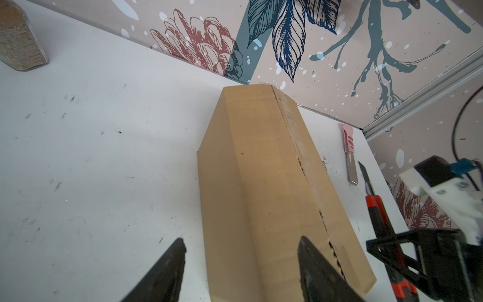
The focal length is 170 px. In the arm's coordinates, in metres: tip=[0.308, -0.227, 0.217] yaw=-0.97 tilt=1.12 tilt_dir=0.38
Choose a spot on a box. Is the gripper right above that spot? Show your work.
Box: at (270, 200)
Where the gripper would land: (181, 264)
Error right in the image ~ 0.050 m
Error up in the image ~ 0.041 m
Image right, in the arm's axes = (cos(yaw), sin(yaw)) = (cos(-0.97), sin(-0.97)) = (0.565, -0.825)
Image up, in the arm's axes = (-sin(yaw), cos(yaw)) = (0.825, 0.565)
Move = error right * image right + error up * image up = 0.050 * (0.565, -0.825) + 0.041 * (0.825, 0.565) = (0.062, -0.018) m
Target = tip + move = (0.308, -0.227) + (0.062, -0.018) = (0.370, -0.245) m
Distance to move = sqrt(0.062**2 + (-0.018)**2) = 0.065 m
Lined up (within 0.02 m)? 0.065 >= 0.02, so no
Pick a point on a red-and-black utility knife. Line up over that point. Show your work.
Red-and-black utility knife: at (405, 291)
Where the gripper would land: (181, 264)
Error right in the image ~ 0.282 m
Error up in the image ~ -0.033 m
Image right, in the arm's axes = (cos(yaw), sin(yaw)) = (cos(-0.97), sin(-0.97)) = (0.565, -0.825)
Image up, in the arm's axes = (-sin(yaw), cos(yaw)) = (0.825, 0.565)
Move = error right * image right + error up * image up = 0.282 * (0.565, -0.825) + (-0.033) * (0.825, 0.565) = (0.132, -0.251) m
Target = tip + move = (0.308, -0.227) + (0.132, -0.251) = (0.440, -0.478) m
Distance to move = sqrt(0.132**2 + (-0.251)**2) = 0.284 m
Lined up to begin with (within 0.02 m)? 0.284 >= 0.02, so no
